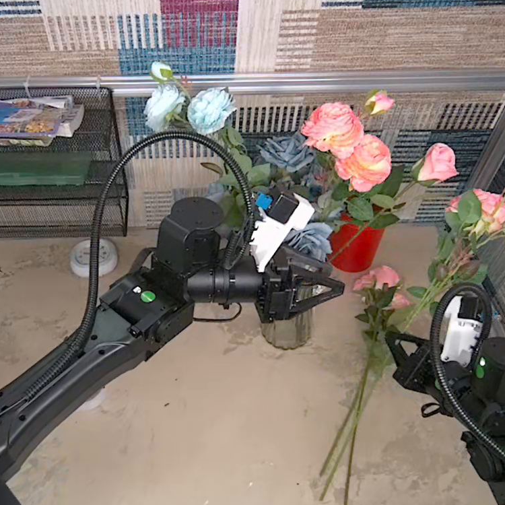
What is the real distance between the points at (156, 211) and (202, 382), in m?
0.448
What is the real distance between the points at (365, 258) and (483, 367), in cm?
59.9
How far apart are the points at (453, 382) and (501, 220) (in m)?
0.234
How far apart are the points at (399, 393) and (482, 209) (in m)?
0.270
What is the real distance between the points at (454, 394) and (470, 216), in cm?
24.2
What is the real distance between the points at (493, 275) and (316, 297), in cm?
74.2
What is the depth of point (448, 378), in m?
0.657
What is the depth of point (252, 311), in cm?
107.7
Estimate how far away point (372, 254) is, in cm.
114.6
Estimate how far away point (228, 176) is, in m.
0.792
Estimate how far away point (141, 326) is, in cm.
51.7
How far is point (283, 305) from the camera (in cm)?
57.2
